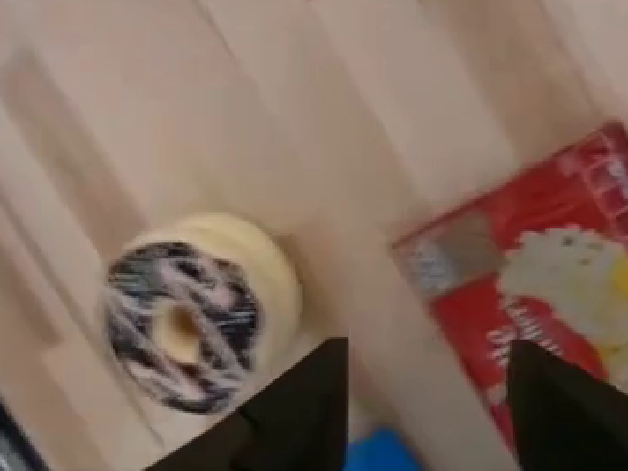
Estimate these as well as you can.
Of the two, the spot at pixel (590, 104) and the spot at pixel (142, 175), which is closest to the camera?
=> spot at pixel (590, 104)
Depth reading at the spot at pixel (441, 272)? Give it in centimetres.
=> 24.2
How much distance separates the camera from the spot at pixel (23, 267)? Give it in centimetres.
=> 36.0
